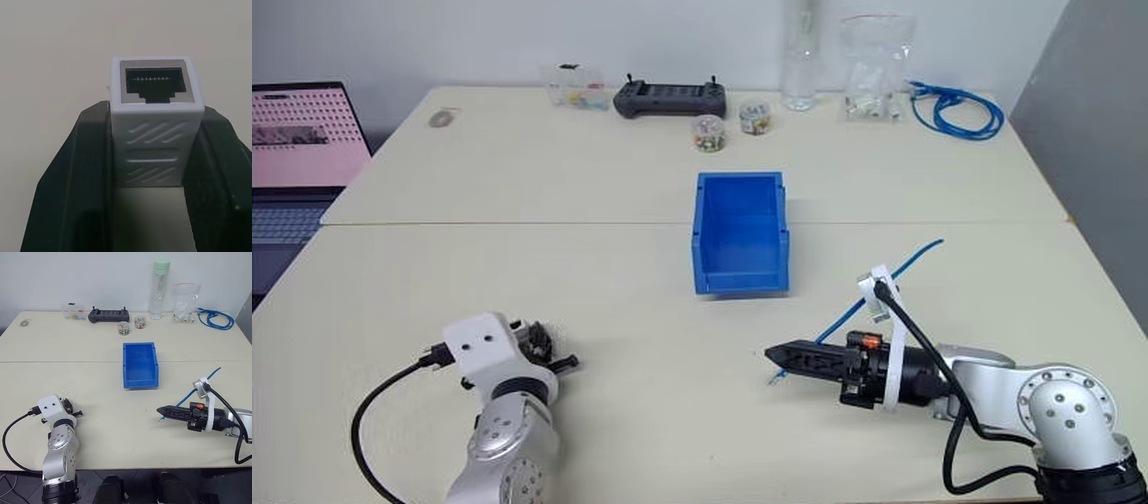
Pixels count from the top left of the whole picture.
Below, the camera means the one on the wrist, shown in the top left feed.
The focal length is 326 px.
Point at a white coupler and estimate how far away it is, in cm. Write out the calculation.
Location: (152, 121)
Edges: (112, 121), (200, 121)
Span in pixels = 200 − 112 = 88 px
Actual span ≈ 2.0 cm
Depth = focal length × actual span / span in pixels = 326 × 2.0 / 88 = 7.4 cm
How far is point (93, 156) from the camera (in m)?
0.066
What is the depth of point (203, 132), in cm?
7.4
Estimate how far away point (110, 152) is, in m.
0.069
